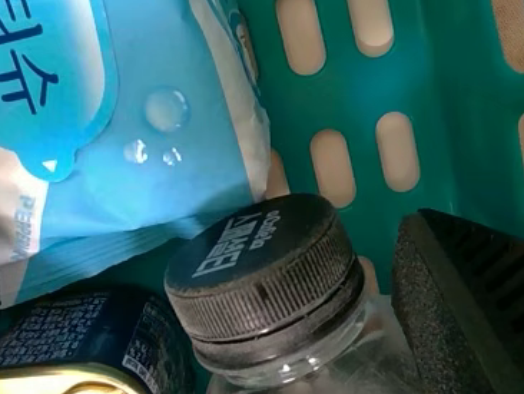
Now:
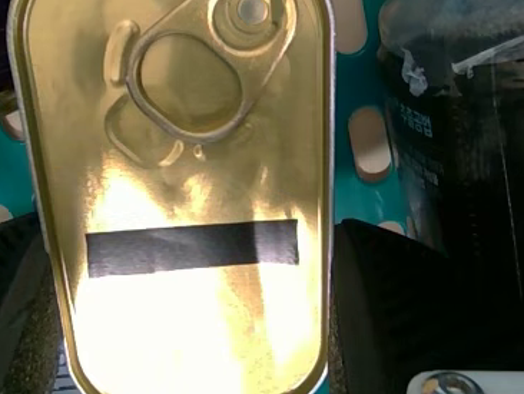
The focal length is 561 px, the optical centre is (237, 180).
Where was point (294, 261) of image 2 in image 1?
out of view
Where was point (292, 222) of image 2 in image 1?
out of view
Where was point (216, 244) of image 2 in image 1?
out of view
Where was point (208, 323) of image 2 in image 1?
out of view
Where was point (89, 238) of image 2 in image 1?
out of view
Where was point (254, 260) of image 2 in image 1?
out of view
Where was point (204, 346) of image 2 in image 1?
out of view
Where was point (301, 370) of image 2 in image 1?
out of view
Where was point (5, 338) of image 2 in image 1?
on the gripper
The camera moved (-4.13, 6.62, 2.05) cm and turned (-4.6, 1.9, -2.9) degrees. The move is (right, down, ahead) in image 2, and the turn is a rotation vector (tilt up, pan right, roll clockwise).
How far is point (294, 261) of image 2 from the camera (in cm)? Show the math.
Match in image 1: out of view, so can't triangulate
Depth by eye ≈ 11.2 cm
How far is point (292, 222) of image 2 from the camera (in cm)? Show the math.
Match in image 1: out of view, so can't triangulate
Depth by eye ≈ 11.0 cm
